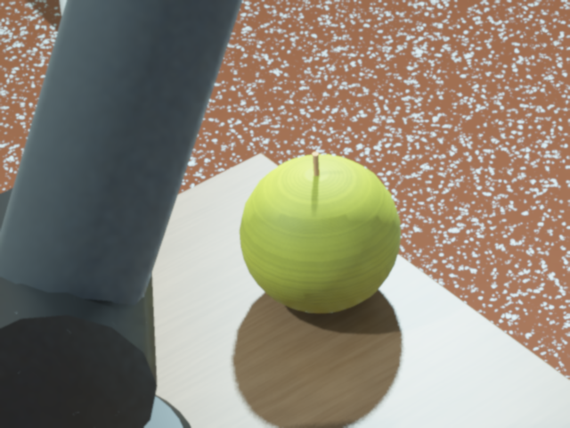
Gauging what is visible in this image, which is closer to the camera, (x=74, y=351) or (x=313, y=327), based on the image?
(x=74, y=351)

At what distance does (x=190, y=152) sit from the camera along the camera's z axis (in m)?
0.852

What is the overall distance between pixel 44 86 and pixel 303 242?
0.198m

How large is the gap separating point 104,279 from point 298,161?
0.630 ft

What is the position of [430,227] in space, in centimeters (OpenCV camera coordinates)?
(12.2, 1.2, 216.8)

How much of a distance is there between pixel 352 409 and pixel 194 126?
205 millimetres

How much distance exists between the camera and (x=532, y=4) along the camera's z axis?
242.7cm

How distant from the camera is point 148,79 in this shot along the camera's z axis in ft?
2.658

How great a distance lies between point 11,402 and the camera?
2.865ft

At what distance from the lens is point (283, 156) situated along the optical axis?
2.259 meters

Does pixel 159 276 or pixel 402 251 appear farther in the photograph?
pixel 402 251

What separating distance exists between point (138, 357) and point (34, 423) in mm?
46

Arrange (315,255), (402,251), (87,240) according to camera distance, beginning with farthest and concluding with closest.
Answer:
(402,251) > (315,255) > (87,240)

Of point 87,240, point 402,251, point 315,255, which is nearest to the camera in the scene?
point 87,240

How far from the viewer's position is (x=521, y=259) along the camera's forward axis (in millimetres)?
2129

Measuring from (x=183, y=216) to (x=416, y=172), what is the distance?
1.136 m

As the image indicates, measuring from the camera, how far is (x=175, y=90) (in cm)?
81.6

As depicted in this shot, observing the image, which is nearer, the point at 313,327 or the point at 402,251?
the point at 313,327

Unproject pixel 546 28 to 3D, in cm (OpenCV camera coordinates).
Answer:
(24.2, -17.2, 239.5)

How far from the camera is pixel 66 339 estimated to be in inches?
33.78

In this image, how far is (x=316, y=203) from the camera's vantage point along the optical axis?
1014mm

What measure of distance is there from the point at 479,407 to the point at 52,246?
222 millimetres

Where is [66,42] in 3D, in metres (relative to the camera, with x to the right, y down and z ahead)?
(-0.069, -0.054, 0.820)
